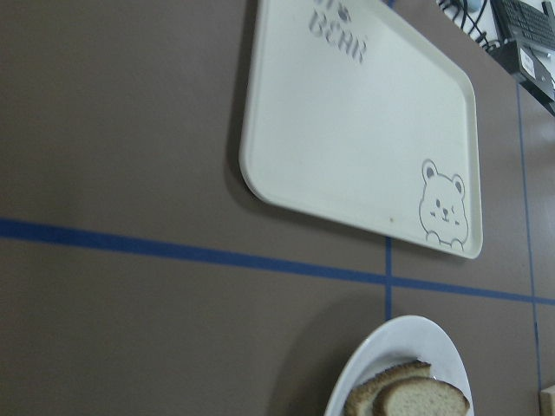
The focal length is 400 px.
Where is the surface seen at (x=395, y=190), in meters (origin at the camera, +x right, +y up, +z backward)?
(0.123, 0.021, -0.423)

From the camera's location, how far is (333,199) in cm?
35.7

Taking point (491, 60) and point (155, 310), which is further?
point (491, 60)

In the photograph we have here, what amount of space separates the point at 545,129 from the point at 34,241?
2.943 ft

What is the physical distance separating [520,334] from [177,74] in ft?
1.961

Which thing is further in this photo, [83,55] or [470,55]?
[470,55]

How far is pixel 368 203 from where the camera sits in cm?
39.0

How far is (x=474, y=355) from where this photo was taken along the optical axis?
491 mm

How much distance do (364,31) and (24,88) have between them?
1.088 feet

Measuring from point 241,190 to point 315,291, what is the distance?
107 mm

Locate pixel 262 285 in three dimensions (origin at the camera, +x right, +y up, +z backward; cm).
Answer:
(-1.1, -5.6, -29.9)

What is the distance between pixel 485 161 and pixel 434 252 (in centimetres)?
21.4

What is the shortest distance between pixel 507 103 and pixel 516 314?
348 millimetres

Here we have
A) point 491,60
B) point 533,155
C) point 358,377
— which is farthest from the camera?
point 533,155

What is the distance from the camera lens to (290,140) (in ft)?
1.091

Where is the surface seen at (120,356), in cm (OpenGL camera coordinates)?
(-8.9, -8.3, -22.8)

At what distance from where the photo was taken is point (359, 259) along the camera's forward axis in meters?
0.375

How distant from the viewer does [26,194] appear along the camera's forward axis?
0.209 metres

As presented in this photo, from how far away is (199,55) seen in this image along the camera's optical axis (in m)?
0.288

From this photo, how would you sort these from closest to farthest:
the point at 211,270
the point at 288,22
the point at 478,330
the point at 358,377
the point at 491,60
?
1. the point at 211,270
2. the point at 358,377
3. the point at 288,22
4. the point at 478,330
5. the point at 491,60

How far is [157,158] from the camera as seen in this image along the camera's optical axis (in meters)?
0.258

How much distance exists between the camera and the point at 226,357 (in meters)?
0.272

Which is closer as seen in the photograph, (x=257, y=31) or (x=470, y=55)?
(x=257, y=31)
